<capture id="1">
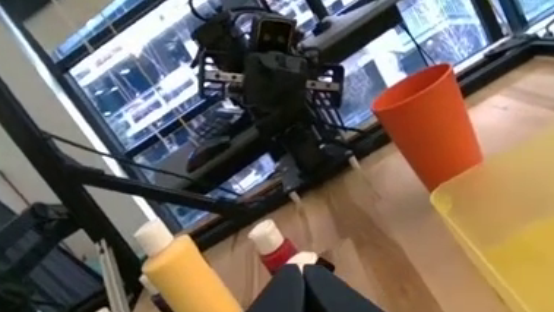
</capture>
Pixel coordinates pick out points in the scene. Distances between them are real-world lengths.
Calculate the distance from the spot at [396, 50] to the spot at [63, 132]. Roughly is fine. Approx. 2.5 metres.
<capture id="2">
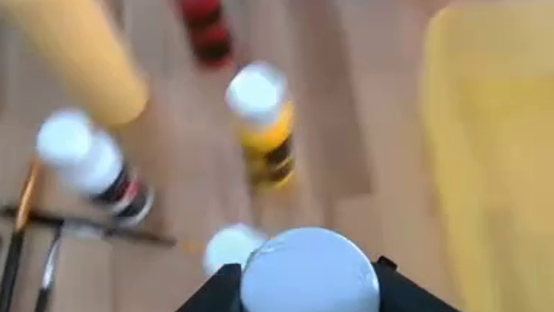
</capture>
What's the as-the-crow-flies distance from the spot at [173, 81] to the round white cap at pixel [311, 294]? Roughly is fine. Approx. 0.3 metres.
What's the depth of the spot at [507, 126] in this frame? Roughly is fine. Approx. 0.3 metres.
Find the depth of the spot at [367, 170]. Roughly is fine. Approx. 0.3 metres.
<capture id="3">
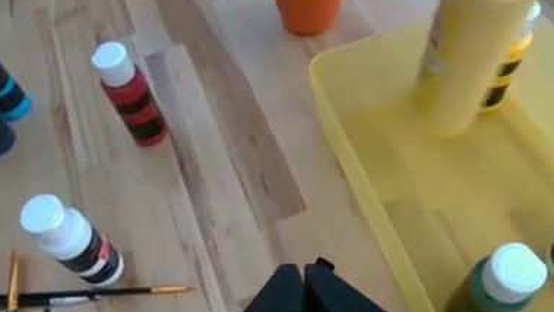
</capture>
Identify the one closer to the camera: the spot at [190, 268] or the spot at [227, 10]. The spot at [190, 268].
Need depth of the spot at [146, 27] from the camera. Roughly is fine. Approx. 0.5 metres.
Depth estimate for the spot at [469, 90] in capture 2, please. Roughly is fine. Approx. 0.3 metres.
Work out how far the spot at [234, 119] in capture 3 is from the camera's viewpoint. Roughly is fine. Approx. 0.4 metres.
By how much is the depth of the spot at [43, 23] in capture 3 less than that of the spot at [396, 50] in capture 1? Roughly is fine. 2.9 metres.
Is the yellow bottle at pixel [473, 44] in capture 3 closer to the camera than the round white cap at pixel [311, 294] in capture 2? Nope.
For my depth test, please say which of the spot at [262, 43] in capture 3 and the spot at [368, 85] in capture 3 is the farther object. The spot at [262, 43] in capture 3.
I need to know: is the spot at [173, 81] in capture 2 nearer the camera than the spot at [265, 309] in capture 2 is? Nope.
